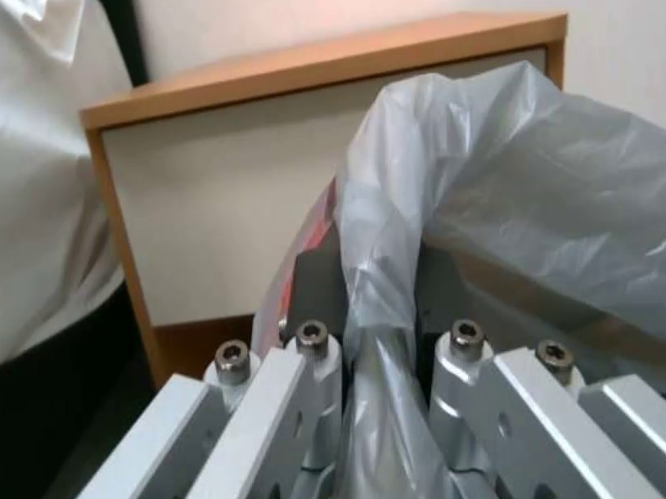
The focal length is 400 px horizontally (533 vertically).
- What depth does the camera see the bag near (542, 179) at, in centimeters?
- The depth is 12.6 cm.
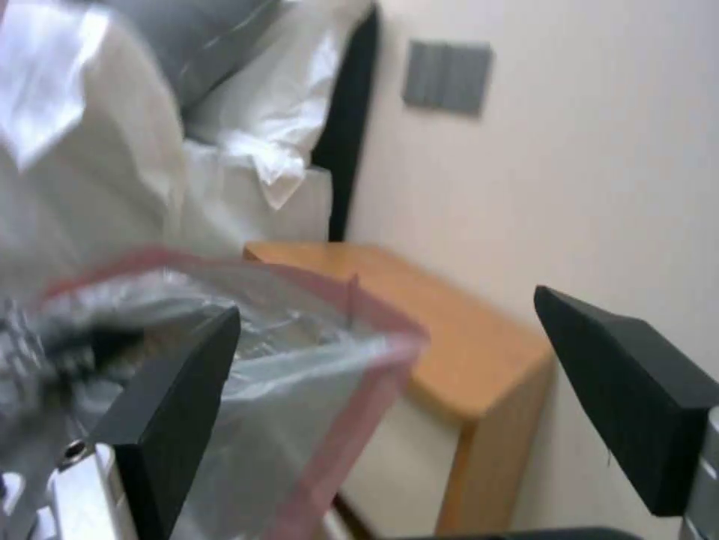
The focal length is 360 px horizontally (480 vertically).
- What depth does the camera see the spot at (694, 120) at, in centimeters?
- The depth is 47.5 cm.
